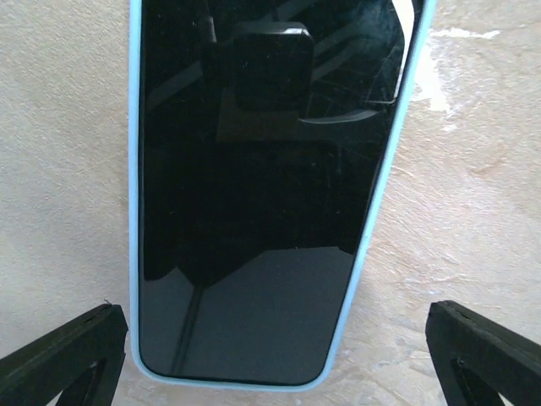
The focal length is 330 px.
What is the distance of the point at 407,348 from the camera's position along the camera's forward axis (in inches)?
5.63

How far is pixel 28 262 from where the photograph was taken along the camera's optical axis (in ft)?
0.384

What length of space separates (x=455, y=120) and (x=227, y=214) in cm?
8.0

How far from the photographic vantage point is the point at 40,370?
0.063 meters

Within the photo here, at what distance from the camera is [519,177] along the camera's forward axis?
0.380 feet

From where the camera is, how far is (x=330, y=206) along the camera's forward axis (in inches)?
4.02

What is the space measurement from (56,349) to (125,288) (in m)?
0.058

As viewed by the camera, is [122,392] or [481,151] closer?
[481,151]

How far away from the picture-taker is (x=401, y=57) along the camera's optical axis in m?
0.087

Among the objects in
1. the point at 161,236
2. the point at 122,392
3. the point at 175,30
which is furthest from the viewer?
the point at 122,392

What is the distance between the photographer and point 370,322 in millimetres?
136

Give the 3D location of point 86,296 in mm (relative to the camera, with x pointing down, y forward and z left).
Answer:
(35, 124, 70)

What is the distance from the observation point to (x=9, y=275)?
11.9cm

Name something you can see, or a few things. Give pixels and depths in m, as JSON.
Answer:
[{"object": "phone", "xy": [262, 168], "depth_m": 0.097}]

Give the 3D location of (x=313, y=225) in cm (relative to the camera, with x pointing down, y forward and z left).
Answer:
(0.7, 10.4, -1.3)

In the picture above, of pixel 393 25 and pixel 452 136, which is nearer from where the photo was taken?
pixel 393 25

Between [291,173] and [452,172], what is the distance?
59 mm
